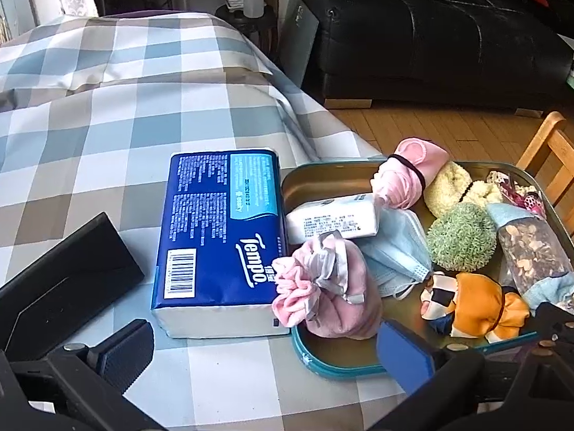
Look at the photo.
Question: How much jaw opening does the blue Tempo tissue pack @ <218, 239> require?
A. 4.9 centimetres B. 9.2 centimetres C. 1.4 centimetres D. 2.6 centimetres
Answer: B.

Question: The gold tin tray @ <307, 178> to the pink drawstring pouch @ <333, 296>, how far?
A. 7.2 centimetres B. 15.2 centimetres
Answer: B.

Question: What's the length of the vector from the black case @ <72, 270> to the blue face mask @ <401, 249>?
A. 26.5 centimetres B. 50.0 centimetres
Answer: A.

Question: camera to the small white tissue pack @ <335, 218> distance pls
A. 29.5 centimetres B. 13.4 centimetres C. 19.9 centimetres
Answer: A.

